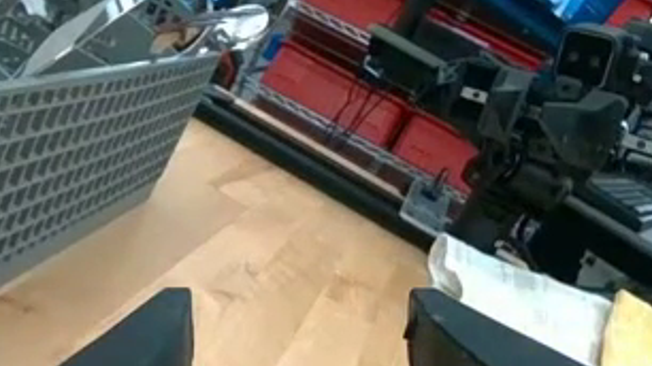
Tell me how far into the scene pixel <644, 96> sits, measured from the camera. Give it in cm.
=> 62.1 centimeters from the camera.
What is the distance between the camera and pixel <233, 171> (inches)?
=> 26.8 inches.
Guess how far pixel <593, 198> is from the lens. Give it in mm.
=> I'd estimate 1116 millimeters.
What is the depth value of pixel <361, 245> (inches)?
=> Depth: 26.5 inches.
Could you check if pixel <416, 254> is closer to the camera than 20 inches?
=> no
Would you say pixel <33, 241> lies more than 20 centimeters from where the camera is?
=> yes
